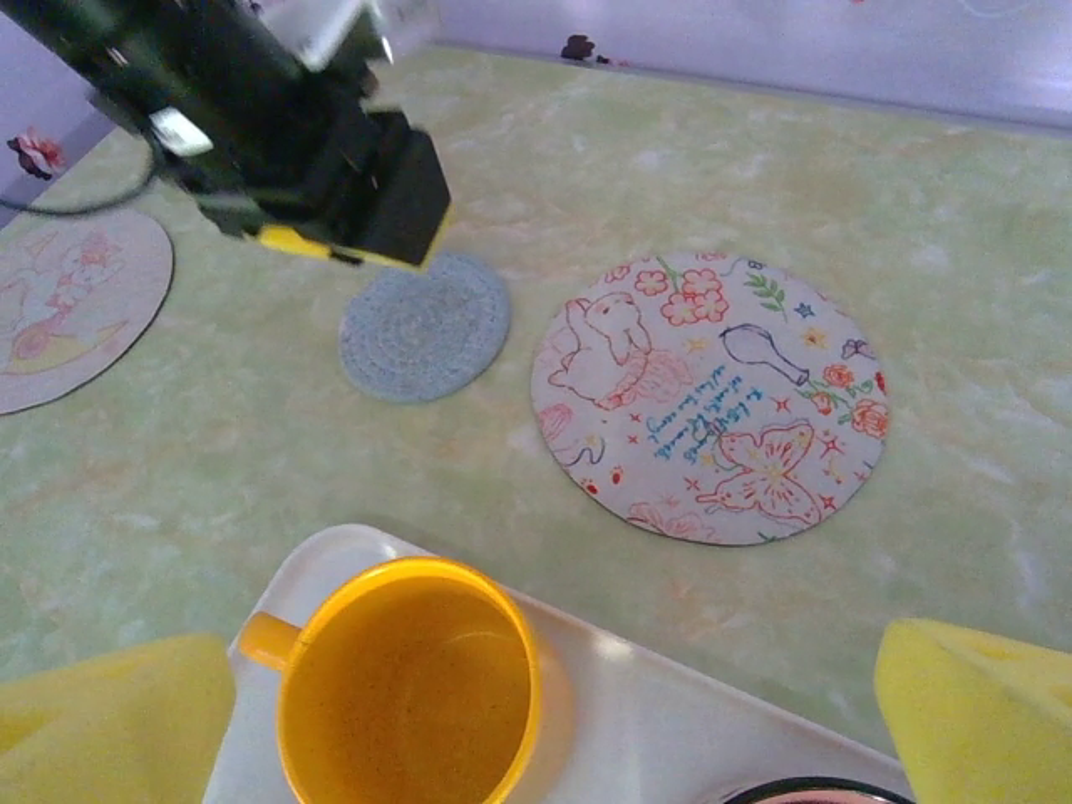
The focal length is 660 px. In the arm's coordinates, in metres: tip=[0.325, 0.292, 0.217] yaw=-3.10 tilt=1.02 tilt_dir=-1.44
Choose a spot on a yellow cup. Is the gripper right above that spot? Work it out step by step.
Yellow cup: at (407, 687)
Spot straight below the gripper: (632, 765)
Error right in the picture ≈ -0.091 m
Error up in the picture ≈ 0.031 m
Picture right, in the arm's axes = (cos(yaw), sin(yaw)) = (cos(-3.10), sin(-3.10)) = (-0.999, -0.042)
Picture up, in the arm's axes = (-sin(yaw), cos(yaw)) = (0.042, -0.999)
Move = error right × picture right + error up × picture up = -0.091 × (-0.999, -0.042) + 0.031 × (0.042, -0.999) = (0.092, -0.027) m
Goal = tip + move = (0.325, 0.292) + (0.092, -0.027) = (0.417, 0.265) m
Distance to move = √(0.092² + (-0.027)²) = 0.096 m
Lined up (within 0.02 m)? 0.096 ≥ 0.02, so no
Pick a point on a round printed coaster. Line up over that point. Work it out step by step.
Round printed coaster: at (712, 394)
Spot straight below the gripper: (632, 765)
Error right in the picture ≈ 0.057 m
Error up in the picture ≈ 0.167 m
Picture right, in the arm's axes = (cos(yaw), sin(yaw)) = (cos(-3.10), sin(-3.10)) = (-0.999, -0.042)
Picture up, in the arm's axes = (-sin(yaw), cos(yaw)) = (0.042, -0.999)
Move = error right × picture right + error up × picture up = 0.057 × (-0.999, -0.042) + 0.167 × (0.042, -0.999) = (-0.050, -0.169) m
Goal = tip + move = (0.325, 0.292) + (-0.050, -0.169) = (0.275, 0.123) m
Distance to move = √((-0.050)² + (-0.169)²) = 0.176 m
Lined up already (within 0.02 m)? 0.176 ≥ 0.02, so no
